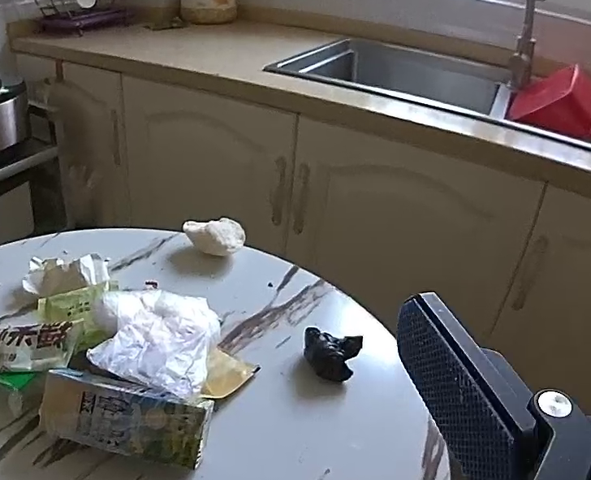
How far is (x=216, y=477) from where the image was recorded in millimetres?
340

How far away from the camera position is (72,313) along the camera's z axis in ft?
1.349

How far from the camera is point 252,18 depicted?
139.9 centimetres

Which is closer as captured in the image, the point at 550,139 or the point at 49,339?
the point at 49,339

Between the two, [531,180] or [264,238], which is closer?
[531,180]

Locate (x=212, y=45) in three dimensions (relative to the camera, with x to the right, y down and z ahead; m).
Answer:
(-0.188, -0.459, 1.108)

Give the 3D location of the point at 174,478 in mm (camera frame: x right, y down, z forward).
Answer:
(-78, 178, 333)

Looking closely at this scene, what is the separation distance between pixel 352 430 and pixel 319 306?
156mm

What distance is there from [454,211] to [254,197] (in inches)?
15.33

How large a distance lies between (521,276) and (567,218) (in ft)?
0.410

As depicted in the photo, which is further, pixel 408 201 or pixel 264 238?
pixel 264 238

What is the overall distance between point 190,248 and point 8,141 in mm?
664

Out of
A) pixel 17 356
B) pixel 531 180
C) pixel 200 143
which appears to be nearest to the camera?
pixel 17 356

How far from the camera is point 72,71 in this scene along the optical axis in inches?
42.22

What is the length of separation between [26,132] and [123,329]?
87.9 cm

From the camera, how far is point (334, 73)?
113.9cm

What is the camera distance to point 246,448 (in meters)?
0.366

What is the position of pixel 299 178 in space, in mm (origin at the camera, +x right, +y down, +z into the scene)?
(7, -110, 902)

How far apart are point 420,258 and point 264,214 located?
318mm

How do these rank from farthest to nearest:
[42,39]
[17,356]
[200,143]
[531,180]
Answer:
[42,39], [200,143], [531,180], [17,356]

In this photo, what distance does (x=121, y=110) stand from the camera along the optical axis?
104.9cm

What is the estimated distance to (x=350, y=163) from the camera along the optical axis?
840 mm

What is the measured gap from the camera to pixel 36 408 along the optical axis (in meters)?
0.358
